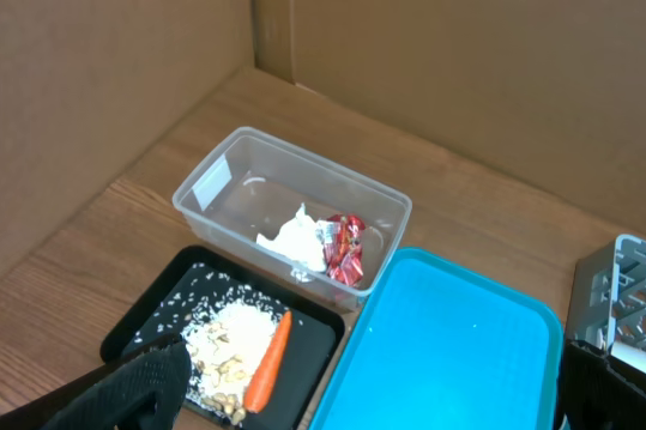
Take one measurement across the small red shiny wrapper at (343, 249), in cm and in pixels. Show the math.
Actual span ~ 5.9 cm
Edges: (324, 249), (361, 250)
Apparent span = sqrt((361 - 324)**2 + (250 - 249)**2) = 37 px
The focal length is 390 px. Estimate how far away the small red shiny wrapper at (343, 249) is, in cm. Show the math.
Distance from the camera = focal length * actual span / apparent span = 390 * 5.9 / 37 = 62.2 cm
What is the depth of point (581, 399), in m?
0.09
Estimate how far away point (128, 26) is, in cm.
56.4
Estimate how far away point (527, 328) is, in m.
0.62
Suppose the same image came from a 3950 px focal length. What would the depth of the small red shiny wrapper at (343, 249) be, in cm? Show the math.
Distance from the camera = focal length * actual span / apparent span = 3950 * 5.9 / 37 = 629.9 cm
